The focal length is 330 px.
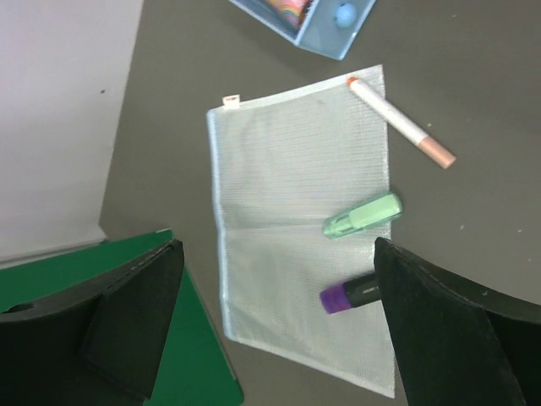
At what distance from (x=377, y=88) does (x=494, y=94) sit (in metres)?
0.096

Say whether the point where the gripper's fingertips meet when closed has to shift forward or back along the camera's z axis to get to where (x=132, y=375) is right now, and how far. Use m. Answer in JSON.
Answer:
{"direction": "back", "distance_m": 0.050}

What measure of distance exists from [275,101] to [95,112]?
364 millimetres

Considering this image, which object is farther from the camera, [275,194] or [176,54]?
[176,54]

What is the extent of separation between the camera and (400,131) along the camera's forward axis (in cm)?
30.3

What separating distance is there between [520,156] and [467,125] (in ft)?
0.148

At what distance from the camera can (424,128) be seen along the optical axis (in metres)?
0.290

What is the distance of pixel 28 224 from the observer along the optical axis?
1.957 feet

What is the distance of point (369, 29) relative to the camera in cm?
31.0

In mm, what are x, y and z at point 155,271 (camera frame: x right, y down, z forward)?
(-43, 24, 117)

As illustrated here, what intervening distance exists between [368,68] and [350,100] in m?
0.033

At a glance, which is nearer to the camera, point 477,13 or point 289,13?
point 477,13

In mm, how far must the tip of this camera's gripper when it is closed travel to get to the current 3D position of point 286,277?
266

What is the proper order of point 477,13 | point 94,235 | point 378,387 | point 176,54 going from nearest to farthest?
point 477,13, point 378,387, point 176,54, point 94,235

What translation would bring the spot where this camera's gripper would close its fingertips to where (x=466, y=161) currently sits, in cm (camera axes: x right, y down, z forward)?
(15.9, -5.4, 12.4)

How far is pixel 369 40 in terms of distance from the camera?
0.311m

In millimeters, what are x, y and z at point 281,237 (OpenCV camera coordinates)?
(9, 41, 401)

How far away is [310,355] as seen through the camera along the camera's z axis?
15.51 inches

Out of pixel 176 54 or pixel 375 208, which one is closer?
pixel 375 208

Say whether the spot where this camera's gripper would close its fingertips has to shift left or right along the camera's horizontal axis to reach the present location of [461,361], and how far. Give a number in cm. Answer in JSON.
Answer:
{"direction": "right", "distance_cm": 4.3}

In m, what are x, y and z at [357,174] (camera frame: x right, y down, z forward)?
(0.083, -0.029, 0.334)

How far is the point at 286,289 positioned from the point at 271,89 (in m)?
0.241

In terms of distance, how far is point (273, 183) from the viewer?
40.1 centimetres

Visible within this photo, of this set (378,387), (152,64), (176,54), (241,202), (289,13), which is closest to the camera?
(289,13)

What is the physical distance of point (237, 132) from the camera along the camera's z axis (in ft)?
1.402

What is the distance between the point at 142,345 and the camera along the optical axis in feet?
0.350

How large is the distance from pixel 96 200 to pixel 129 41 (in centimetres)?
32.0
